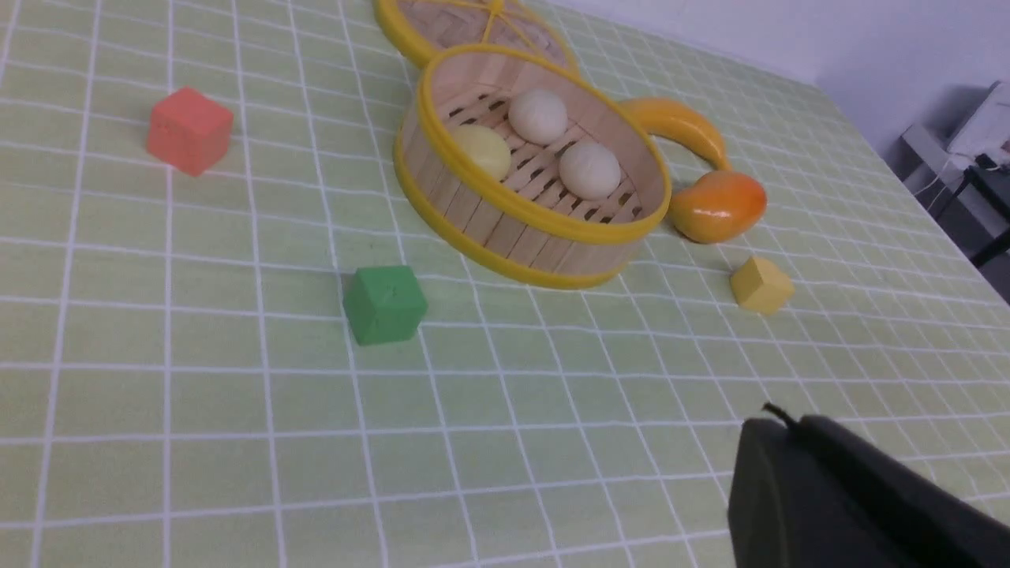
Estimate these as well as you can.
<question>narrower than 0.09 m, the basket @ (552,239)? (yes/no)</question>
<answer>no</answer>
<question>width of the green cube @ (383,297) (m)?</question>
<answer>0.049</answer>
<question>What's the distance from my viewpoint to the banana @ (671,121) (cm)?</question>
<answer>74.0</answer>
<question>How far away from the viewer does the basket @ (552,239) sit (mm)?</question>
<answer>493</answer>
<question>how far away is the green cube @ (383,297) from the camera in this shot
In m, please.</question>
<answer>0.419</answer>
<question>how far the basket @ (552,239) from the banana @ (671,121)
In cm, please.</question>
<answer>31.7</answer>
